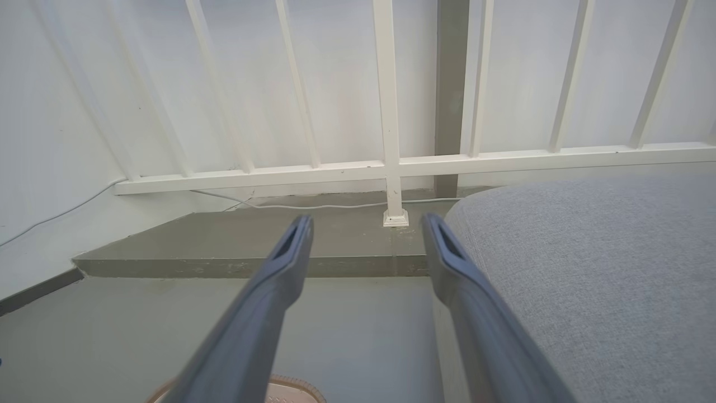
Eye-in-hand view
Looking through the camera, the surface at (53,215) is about 752 millimeters away.
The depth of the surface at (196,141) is 960 millimeters.
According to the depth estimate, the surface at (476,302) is 72 millimeters from the camera.
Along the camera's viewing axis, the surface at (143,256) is 800 millimeters out.
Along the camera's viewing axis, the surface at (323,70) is 835 millimeters out.
